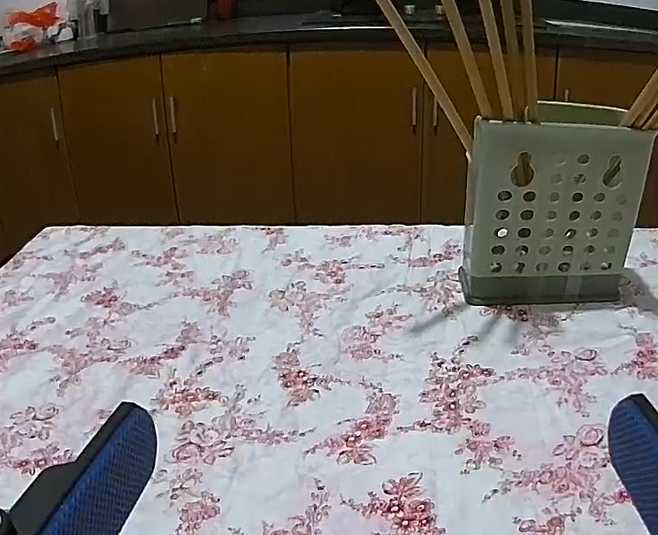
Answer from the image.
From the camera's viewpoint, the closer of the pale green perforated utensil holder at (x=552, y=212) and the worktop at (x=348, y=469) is the worktop.
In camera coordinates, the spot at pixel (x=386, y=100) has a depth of 1.467 meters.
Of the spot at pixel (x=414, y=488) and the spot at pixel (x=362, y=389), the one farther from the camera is the spot at pixel (x=362, y=389).
